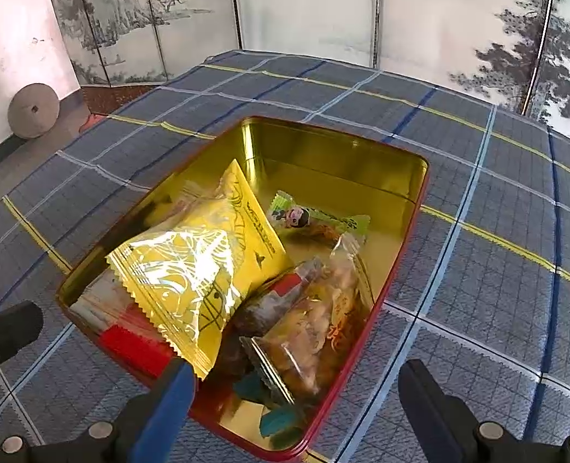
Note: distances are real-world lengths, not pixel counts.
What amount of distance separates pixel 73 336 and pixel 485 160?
44.3 centimetres

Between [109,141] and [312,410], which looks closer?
[312,410]

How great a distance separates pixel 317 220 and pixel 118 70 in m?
1.844

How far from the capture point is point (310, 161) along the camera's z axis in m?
0.313

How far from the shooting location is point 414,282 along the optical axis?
0.226 m

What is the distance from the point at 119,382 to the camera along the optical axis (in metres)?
0.184

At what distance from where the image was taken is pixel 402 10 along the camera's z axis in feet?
2.645

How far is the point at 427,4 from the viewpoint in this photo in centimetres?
74.7

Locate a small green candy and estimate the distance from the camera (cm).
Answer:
(317, 217), 26.0 cm

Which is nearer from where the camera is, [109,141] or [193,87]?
[109,141]

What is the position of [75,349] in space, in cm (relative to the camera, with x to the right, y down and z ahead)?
(-15.6, 8.2, 20.2)

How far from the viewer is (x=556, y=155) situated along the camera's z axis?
0.357 m

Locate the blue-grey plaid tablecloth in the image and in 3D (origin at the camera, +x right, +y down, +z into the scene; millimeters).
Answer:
[546,307], at (204, 53, 198)

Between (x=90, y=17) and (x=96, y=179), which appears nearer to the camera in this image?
(x=96, y=179)

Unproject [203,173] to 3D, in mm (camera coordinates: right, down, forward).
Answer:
(-70, -51, 282)

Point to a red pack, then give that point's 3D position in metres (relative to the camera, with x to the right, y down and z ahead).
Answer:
(136, 346), at (-0.078, 0.058, 0.156)

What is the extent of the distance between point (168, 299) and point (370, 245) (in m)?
0.164

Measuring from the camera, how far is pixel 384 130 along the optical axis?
379 millimetres

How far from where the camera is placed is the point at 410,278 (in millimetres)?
229

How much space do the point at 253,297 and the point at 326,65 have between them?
0.531 m

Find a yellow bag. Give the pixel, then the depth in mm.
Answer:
(197,264), 147 mm
